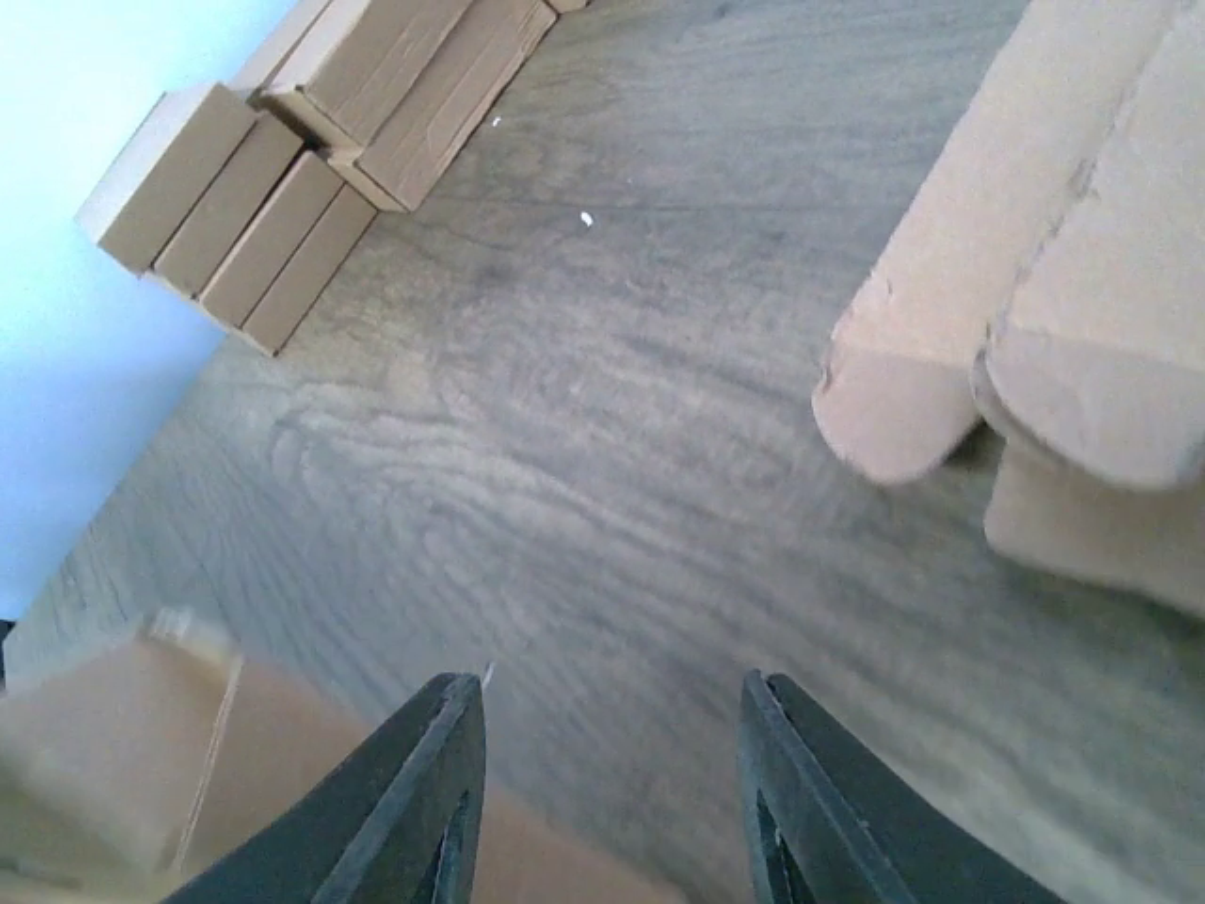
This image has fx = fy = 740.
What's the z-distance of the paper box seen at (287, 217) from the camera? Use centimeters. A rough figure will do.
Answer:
52 cm
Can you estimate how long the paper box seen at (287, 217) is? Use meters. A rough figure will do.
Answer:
0.13 m
